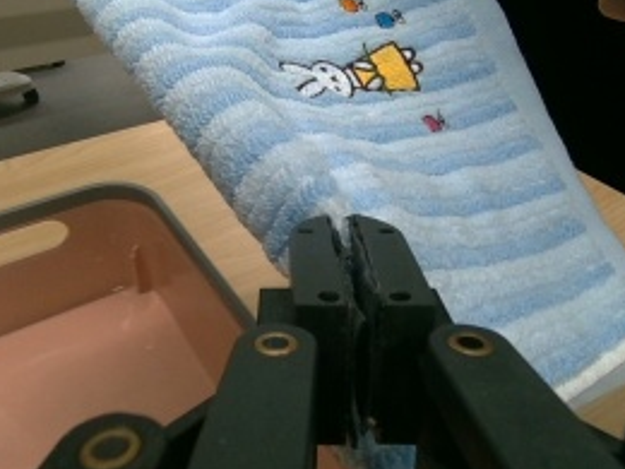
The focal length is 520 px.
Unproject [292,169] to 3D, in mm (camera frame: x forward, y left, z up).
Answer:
(128, 5, 16)

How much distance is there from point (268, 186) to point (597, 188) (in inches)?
19.07

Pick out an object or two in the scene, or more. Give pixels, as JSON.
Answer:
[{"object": "fabric", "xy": [426, 133]}]

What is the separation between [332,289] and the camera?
84 mm

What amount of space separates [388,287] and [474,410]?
2.7cm

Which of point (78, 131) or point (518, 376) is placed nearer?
point (518, 376)

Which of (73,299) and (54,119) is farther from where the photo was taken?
(54,119)

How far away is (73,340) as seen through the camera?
336mm

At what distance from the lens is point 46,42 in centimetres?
130.7

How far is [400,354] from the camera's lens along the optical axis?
0.08m

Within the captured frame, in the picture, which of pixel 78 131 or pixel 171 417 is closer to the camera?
pixel 171 417

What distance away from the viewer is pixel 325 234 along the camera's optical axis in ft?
0.35

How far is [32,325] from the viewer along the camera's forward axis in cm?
34.2

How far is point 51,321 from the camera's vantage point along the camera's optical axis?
345 mm

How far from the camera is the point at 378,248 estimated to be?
96mm

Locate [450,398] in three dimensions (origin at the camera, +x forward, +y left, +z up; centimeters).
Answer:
(6.5, -1.7, -2.0)

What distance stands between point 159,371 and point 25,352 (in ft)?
0.29
